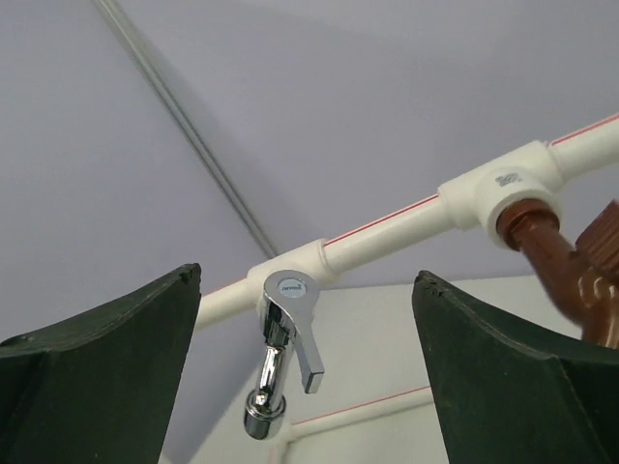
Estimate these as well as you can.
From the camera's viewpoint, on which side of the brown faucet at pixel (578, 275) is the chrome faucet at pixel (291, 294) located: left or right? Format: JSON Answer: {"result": "left"}
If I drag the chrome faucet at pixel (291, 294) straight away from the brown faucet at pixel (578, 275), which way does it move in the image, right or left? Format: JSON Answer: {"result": "left"}
